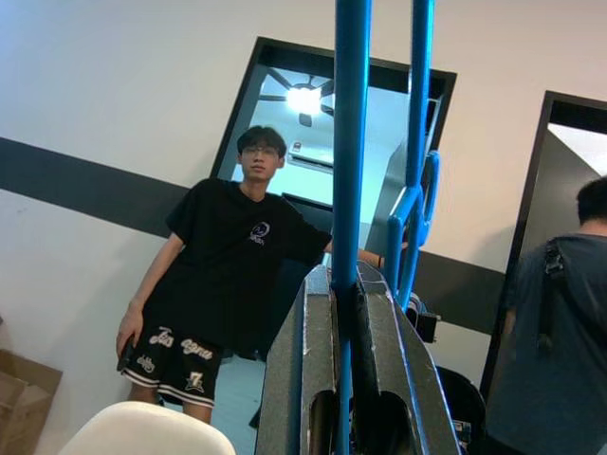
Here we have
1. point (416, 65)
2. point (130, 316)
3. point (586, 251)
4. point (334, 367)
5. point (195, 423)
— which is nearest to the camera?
point (334, 367)

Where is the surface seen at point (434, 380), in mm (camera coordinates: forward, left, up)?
(66, -23, -27)

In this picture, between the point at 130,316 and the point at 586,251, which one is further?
the point at 130,316

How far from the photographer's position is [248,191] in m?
1.268

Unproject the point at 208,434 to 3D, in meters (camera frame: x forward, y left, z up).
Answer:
(0.619, 0.157, -0.336)

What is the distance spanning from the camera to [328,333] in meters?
0.074

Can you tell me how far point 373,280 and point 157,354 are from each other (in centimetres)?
131.3

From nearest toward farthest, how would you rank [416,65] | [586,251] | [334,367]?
[334,367], [416,65], [586,251]

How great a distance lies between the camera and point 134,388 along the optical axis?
4.106 feet

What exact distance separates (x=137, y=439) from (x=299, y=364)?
0.669m

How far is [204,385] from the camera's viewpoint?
1240 millimetres

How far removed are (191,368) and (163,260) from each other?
367mm

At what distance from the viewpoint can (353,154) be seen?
0.071 metres

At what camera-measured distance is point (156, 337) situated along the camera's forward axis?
1.254 meters

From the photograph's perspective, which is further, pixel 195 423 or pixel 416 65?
pixel 195 423

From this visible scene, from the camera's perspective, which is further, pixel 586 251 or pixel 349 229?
pixel 586 251

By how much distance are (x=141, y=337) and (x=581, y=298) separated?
49.33 inches

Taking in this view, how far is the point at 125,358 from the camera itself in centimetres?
121.2

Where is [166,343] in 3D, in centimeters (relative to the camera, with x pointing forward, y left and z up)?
(125.9, 45.6, -38.2)

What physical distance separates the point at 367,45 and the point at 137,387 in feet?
4.625

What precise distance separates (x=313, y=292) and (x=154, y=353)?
4.296ft

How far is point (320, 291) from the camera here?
0.086 m

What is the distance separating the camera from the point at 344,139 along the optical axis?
0.070 meters
